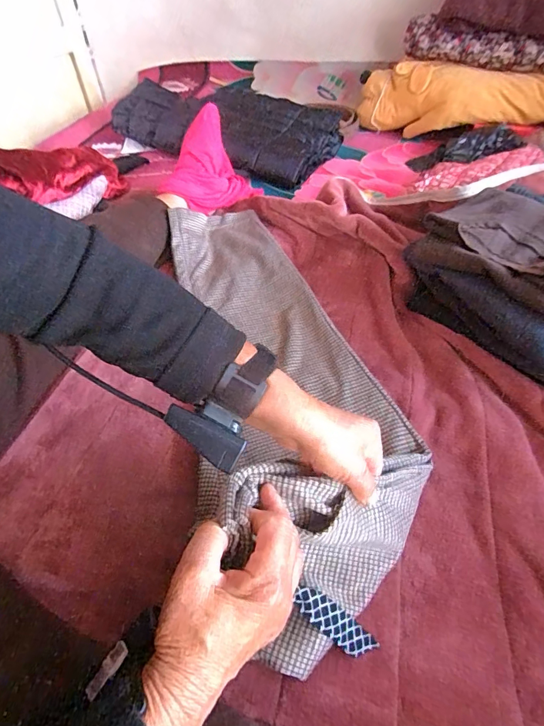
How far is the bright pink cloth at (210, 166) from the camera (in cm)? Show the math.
Edge pixels: (207, 102), (259, 196)
Actual size ~ 22.3 cm
Size in pixels = sqrt((259 - 207)**2 + (196 - 102)**2) = 107 px
Focal length ~ 410 px
Depth = focal length * actual size / size in pixels = 410 * 22.3 / 107 = 85.4 cm
